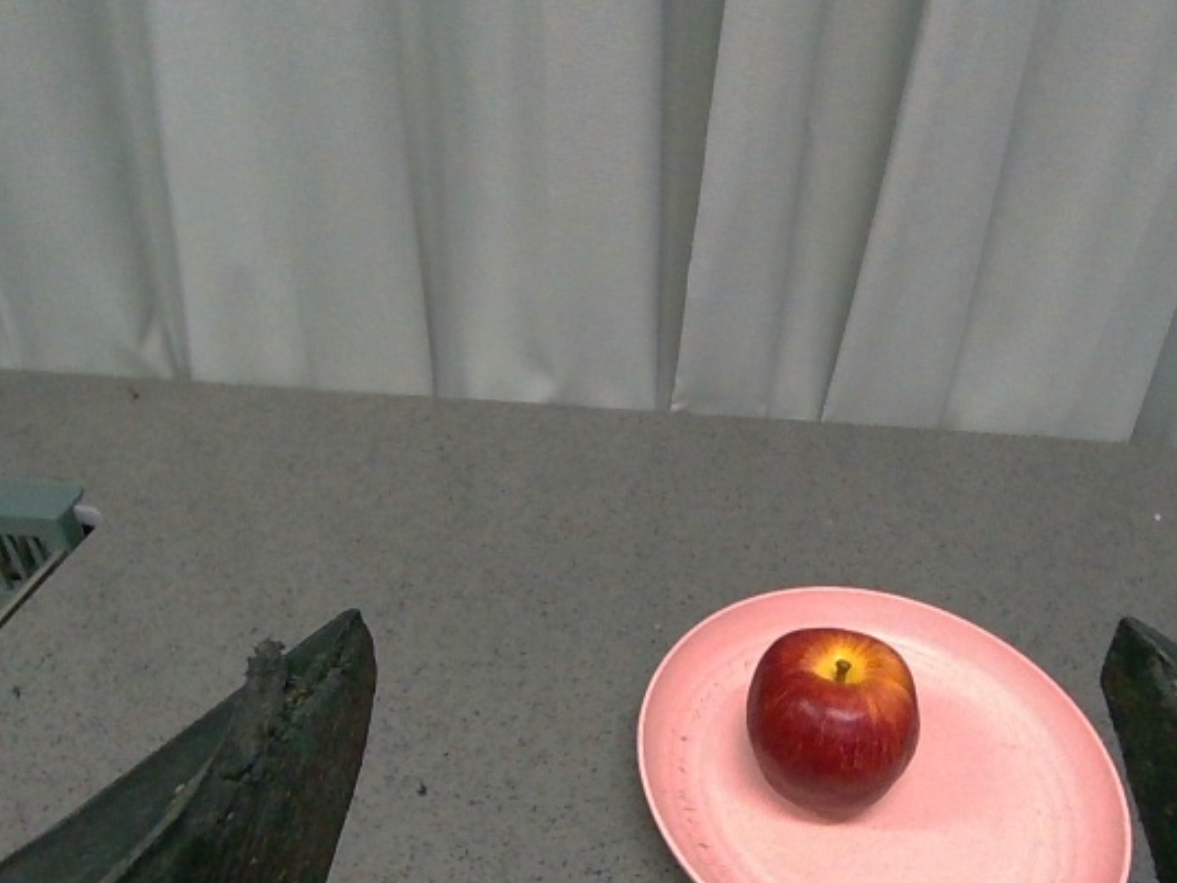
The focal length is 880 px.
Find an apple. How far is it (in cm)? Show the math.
Position in the image: (833, 717)
Edge pixels: (833, 629), (833, 813)
Apparent span = 813 − 629 = 184 px
True span ≈ 8.1 cm
Depth = focal length × true span / apparent span = 880 × 8.1 / 184 = 38.7 cm
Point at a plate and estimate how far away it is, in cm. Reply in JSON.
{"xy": [1004, 844], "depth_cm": 39.8}
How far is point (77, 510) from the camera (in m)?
0.577
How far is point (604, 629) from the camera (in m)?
0.509
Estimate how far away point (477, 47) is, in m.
0.588
